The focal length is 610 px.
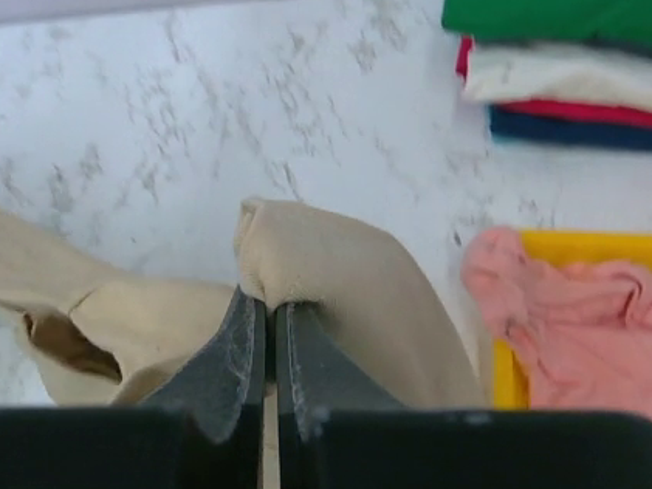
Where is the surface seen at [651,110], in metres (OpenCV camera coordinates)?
(0.264, -0.110, 0.505)

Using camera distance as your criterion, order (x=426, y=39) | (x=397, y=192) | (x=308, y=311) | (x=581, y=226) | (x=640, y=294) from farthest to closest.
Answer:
(x=426, y=39), (x=397, y=192), (x=581, y=226), (x=640, y=294), (x=308, y=311)

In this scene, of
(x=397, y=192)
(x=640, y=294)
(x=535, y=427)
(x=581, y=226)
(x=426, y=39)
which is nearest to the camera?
(x=535, y=427)

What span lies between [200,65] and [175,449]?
710 mm

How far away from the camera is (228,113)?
0.653 metres

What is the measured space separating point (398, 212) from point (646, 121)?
218 millimetres

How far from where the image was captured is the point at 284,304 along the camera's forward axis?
0.419 ft

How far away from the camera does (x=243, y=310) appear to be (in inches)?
4.85

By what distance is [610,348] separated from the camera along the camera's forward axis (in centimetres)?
45.2

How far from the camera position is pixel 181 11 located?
0.749 meters

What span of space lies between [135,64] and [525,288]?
0.529 meters

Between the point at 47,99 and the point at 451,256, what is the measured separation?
516 millimetres

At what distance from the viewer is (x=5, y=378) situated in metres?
0.537

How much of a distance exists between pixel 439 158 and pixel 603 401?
25.5 centimetres

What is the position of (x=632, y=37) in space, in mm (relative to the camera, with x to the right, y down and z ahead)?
(238, -161, 478)

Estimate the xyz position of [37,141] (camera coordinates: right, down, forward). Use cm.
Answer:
(-33.6, -12.0, 67.7)

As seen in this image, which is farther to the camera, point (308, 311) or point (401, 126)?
point (401, 126)

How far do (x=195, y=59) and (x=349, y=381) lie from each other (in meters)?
0.678

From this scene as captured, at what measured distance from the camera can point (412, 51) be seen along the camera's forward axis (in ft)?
2.160

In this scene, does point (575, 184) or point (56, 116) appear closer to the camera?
point (575, 184)

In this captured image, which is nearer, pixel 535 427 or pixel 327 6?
pixel 535 427

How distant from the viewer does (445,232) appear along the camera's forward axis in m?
0.547

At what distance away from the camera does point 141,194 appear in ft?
2.022
